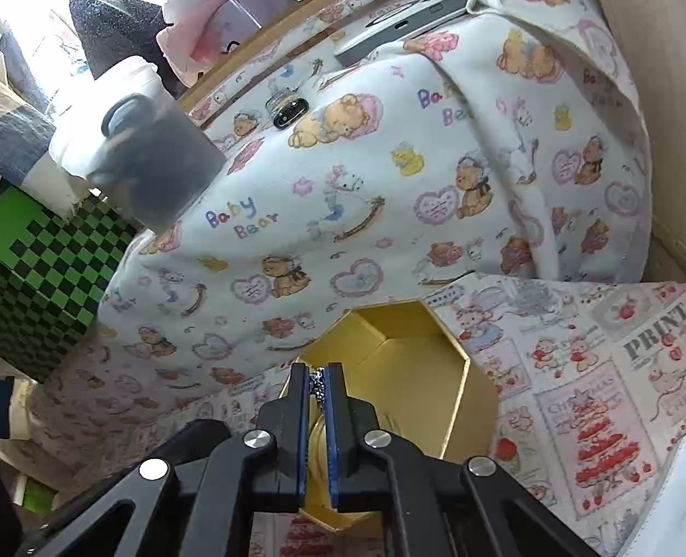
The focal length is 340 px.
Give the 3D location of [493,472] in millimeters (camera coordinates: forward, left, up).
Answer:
(63, -36, -45)

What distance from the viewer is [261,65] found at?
0.220 metres

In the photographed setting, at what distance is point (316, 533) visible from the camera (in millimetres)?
156

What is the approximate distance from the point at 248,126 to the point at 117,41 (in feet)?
1.551

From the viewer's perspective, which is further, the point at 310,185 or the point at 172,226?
the point at 172,226

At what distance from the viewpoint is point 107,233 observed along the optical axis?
0.258 metres

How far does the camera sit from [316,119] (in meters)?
0.153

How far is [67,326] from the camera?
0.196 m

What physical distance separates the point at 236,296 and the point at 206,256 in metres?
0.042

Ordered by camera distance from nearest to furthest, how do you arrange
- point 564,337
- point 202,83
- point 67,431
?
point 564,337 → point 202,83 → point 67,431

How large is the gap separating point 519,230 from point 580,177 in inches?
2.42

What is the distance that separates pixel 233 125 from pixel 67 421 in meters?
0.483

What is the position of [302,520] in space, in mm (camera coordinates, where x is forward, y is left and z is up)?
(167, 22, -149)

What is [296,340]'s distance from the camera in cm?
25.8

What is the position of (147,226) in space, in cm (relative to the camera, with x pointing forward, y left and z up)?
(20.5, 13.6, 3.7)

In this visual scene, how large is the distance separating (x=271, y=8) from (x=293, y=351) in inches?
13.49

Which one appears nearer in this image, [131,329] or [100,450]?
[131,329]

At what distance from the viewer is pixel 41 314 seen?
0.183m

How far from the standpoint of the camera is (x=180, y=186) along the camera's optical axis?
18.8cm

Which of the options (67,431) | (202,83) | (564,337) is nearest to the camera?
(564,337)

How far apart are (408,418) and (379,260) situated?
0.328ft

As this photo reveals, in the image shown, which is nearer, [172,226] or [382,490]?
[382,490]

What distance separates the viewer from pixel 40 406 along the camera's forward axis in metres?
0.319
